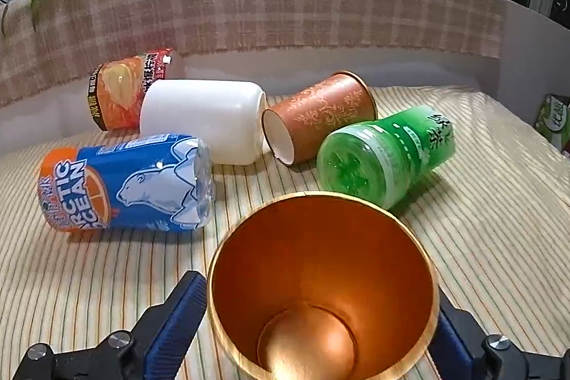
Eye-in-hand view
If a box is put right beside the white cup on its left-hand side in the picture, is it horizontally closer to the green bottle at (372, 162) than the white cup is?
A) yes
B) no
B)
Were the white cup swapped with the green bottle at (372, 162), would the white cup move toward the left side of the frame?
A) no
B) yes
A)
